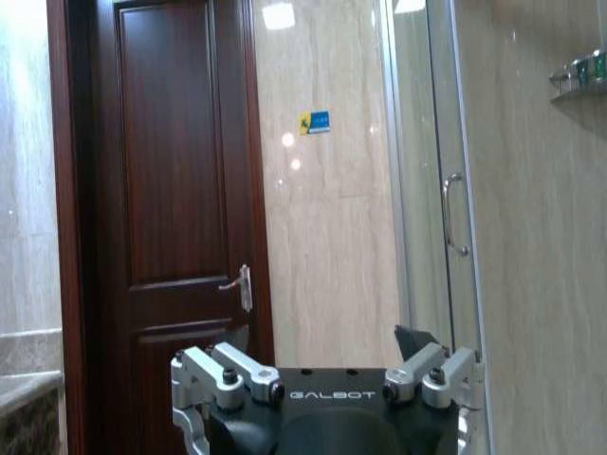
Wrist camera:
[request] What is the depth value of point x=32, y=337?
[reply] 1.26 metres.
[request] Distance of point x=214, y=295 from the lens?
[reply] 1.35 metres.
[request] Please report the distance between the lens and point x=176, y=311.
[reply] 1.35 metres.
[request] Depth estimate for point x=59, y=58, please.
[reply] 1.26 metres.
